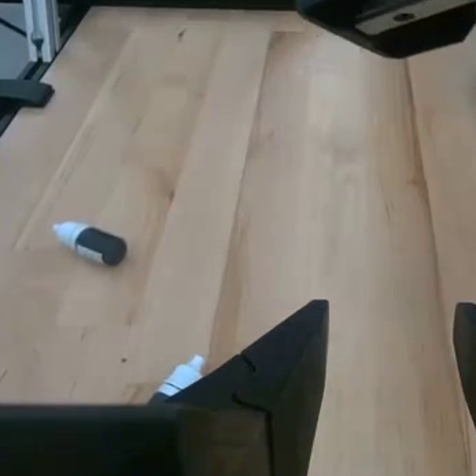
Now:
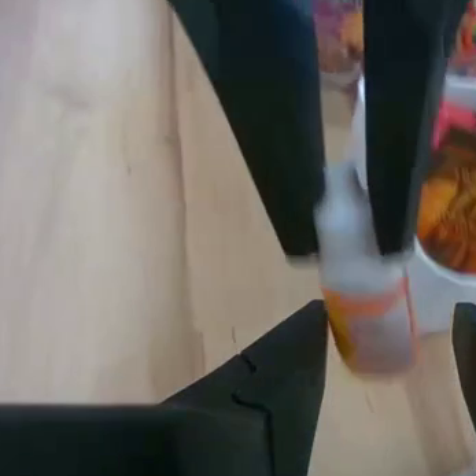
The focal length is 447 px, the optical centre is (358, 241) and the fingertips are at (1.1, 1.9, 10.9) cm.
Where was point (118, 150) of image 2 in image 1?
[377, 190]
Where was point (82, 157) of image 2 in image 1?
[350, 198]
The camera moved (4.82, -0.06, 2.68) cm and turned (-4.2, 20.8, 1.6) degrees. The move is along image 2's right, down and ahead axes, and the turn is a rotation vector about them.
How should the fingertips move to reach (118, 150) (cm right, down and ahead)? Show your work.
In image 1: (377, 190)
Lens distortion: small
Without the rotation = (377, 190) rotated by (4.2, -20.8, -1.6) degrees = (207, 154)
Disparity in x = 207 − 118 = 89 px
Pixels from centre = 207 − 358 = -151 px
Depth = (focal length × move right − pixels from centre × move ahead) / disparity = (447 × 4.82 − (-151) × 2.68) / 89 = (2154.54 − (-404.68)) / 89 = 2559.22 / 89 = 28.8 cm
Right of the camera = (x − centre x) × depth / focal length = (118 − 358) × 28.8 / 447 = -15.5 cm
Down from the camera = (y − centre y) × depth / focal length = (150 − 241) × 28.8 / 447 = -5.9 cm
Offset = (right, down, depth) − fingertips = (-15.5, -5.9, 28.8) − (1.1, 1.9, 10.9) = (-16.6, -7.8, 17.9) cm
Between the fingers? no
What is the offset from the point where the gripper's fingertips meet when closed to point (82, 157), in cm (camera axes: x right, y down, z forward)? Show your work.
In image 1: (350, 198)
Lens distortion: small
Without the rotation = (350, 198) rotated by (4.2, -20.8, -1.6) degrees = (176, 162)
Disparity in x = 176 − 82 = 94 px
Pixels from centre = 176 − 358 = -182 px
Depth = (focal length × move right − pixels from centre × move ahead) / disparity = (447 × 4.82 − (-182) × 2.68) / 94 = (2154.54 − (-487.76)) / 94 = 2642.3 / 94 = 28.1 cm
Right of the camera ≈ -17.5 cm
Down from the camera ≈ -5.4 cm
Offset = (right, down, depth) − fingertips = (-17.5, -5.4, 28.1) − (1.1, 1.9, 10.9) = (-18.6, -7.3, 17.2) cm
Between the fingers? no
